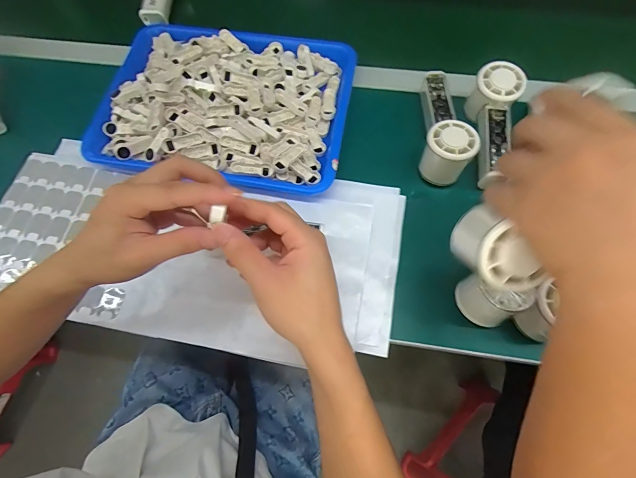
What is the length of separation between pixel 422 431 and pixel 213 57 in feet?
3.482

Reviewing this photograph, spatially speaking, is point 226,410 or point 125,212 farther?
point 226,410

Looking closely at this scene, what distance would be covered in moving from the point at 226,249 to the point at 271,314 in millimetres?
57

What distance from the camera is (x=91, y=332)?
3.464ft

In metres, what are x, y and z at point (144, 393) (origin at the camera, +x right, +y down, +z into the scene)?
(-0.257, 0.229, 0.485)

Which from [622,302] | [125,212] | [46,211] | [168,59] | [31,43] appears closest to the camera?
[622,302]

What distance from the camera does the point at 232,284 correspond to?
0.375 metres

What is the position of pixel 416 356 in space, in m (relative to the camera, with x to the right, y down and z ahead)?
(0.291, 0.349, 0.968)

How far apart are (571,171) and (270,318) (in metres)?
0.207

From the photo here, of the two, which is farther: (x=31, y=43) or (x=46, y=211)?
(x=31, y=43)

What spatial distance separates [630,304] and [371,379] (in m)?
0.912

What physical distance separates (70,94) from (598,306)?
79.8cm

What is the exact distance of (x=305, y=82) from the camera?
462 millimetres

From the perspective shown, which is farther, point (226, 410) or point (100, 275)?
point (226, 410)

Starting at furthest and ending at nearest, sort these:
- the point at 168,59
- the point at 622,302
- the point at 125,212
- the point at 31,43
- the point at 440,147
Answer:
the point at 31,43 → the point at 168,59 → the point at 440,147 → the point at 125,212 → the point at 622,302

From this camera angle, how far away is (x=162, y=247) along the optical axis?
0.242 meters

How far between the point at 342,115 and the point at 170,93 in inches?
9.24

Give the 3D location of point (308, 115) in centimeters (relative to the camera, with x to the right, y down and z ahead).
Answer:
(-1.3, -16.9, 44.9)

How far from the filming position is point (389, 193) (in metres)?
0.415

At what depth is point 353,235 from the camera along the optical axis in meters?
0.395

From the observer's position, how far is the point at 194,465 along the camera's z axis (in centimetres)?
39.8

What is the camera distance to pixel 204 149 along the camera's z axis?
1.370 ft

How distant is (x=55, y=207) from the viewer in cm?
42.3
